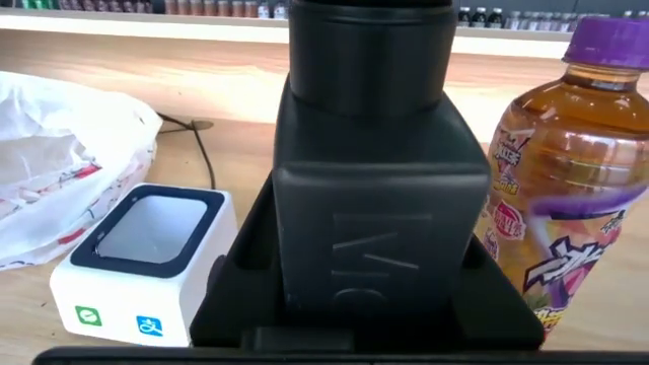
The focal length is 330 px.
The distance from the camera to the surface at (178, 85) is 0.623 meters.
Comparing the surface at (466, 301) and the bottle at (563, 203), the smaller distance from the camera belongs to the surface at (466, 301).
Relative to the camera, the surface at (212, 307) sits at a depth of 0.070 meters.
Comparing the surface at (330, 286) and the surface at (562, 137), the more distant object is the surface at (562, 137).
